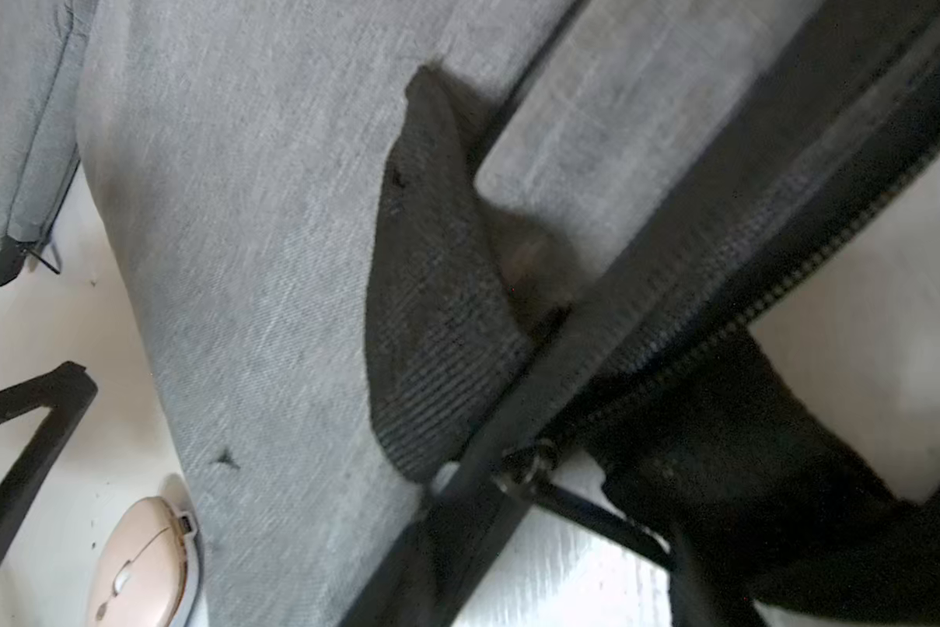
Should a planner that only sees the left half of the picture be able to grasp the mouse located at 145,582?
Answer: Yes
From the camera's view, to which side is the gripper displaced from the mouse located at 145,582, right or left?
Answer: Right
